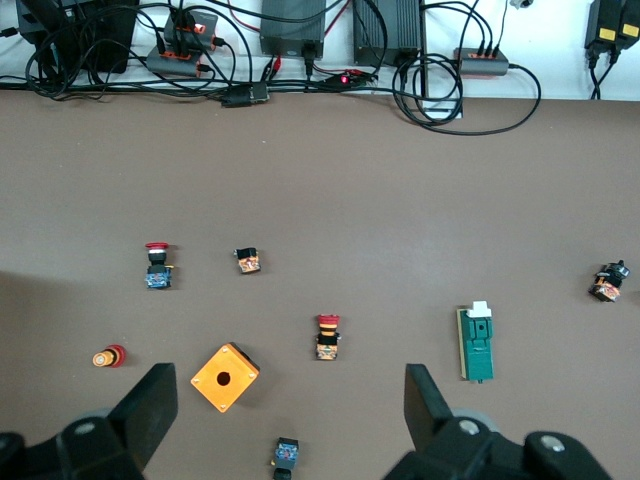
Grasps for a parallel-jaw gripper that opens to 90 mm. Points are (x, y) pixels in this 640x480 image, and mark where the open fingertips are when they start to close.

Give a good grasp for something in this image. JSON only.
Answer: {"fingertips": [[238, 273], [260, 246]]}

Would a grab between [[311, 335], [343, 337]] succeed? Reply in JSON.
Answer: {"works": true}

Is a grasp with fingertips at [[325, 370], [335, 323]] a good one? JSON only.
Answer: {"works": false, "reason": "finger_hits_object"}

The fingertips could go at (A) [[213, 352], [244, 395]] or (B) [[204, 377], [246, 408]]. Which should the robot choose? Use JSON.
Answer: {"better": "A", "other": "finger_hits_object"}

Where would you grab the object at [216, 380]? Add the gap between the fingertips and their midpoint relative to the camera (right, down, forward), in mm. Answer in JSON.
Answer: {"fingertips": [[208, 355], [247, 393]], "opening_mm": 90, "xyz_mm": [-156, 215, 637]}

